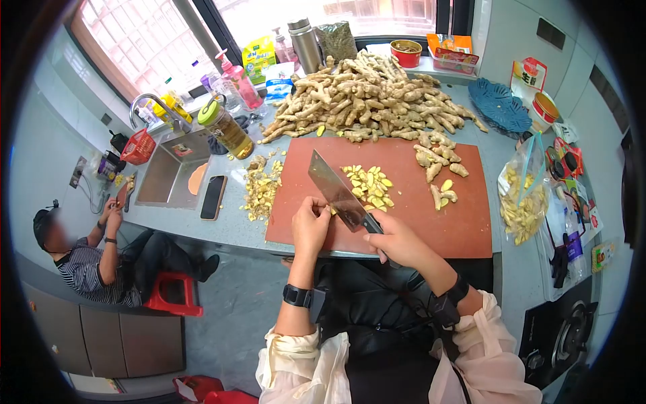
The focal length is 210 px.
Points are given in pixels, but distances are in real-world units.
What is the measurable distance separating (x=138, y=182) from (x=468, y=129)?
150.3 cm

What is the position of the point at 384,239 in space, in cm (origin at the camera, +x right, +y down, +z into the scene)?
(9.6, 6.7, 31.7)

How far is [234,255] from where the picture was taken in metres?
1.370

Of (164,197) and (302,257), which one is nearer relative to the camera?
(302,257)

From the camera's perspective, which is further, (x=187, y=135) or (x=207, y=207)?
(x=187, y=135)

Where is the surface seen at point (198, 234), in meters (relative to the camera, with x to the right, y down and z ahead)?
(-0.394, 0.115, 0.553)

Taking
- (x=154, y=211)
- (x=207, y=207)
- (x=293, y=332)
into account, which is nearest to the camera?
(x=293, y=332)

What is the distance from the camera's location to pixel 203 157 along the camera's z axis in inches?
39.43

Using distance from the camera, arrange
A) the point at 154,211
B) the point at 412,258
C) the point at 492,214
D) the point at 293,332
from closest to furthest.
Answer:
the point at 412,258
the point at 293,332
the point at 492,214
the point at 154,211

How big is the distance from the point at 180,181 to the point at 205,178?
0.549m

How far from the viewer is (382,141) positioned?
0.517m

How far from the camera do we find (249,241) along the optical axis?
498 mm

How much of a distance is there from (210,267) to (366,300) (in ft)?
4.403

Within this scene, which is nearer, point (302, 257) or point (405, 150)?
point (302, 257)

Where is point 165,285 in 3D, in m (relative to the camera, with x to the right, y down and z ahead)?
(-1.414, 0.784, 1.308)

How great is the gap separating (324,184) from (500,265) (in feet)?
1.532

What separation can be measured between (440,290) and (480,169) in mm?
327

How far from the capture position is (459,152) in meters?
0.437

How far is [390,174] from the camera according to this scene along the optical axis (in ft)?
1.544

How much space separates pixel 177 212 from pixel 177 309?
1096 millimetres

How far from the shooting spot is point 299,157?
55.0 cm

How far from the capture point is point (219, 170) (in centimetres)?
62.9

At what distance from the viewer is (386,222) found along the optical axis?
0.329m
